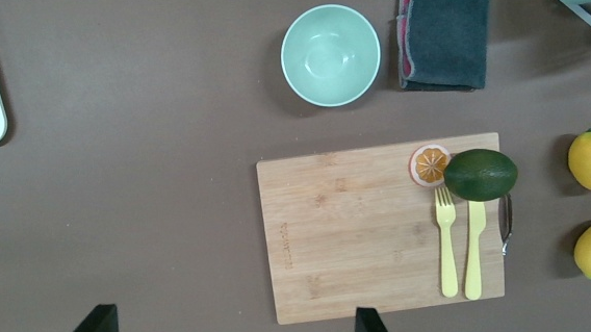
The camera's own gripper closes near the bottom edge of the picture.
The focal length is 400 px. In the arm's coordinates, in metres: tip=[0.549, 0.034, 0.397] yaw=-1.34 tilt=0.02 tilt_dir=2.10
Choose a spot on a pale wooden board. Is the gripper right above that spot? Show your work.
Pale wooden board: pixel (351, 228)
Where the gripper would land: (260, 180)
Error right in the picture ≈ 0.124 m
Error up in the picture ≈ -0.068 m
Picture right, in the arm's axes = (cos(yaw), sin(yaw)) = (cos(-1.34), sin(-1.34)) = (0.229, -0.973)
Picture up, in the arm's axes = (-sin(yaw), cos(yaw)) = (0.973, 0.229)
Move = error right · picture right + error up · picture up = 0.124 · (0.229, -0.973) + (-0.068) · (0.973, 0.229) = (-0.038, -0.136) m
Target = tip + move = (0.549, 0.034) + (-0.038, -0.136) = (0.511, -0.102) m
Distance to move = √((-0.038)² + (-0.136)²) = 0.141 m
Lined up (within 0.02 m)? 0.141 ≥ 0.02, so no
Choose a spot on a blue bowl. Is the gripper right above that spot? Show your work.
Blue bowl: pixel (330, 53)
Where the gripper would land: (260, 180)
Error right in the picture ≈ 0.093 m
Error up in the picture ≈ 0.165 m
Picture right, in the arm's axes = (cos(yaw), sin(yaw)) = (cos(-1.34), sin(-1.34)) = (0.229, -0.973)
Picture up, in the arm's axes = (-sin(yaw), cos(yaw)) = (0.973, 0.229)
Move = error right · picture right + error up · picture up = 0.093 · (0.229, -0.973) + 0.165 · (0.973, 0.229) = (0.182, -0.053) m
Target = tip + move = (0.549, 0.034) + (0.182, -0.053) = (0.731, -0.019) m
Distance to move = √(0.182² + (-0.053)²) = 0.190 m
Lined up (within 0.02 m)? 0.190 ≥ 0.02, so no
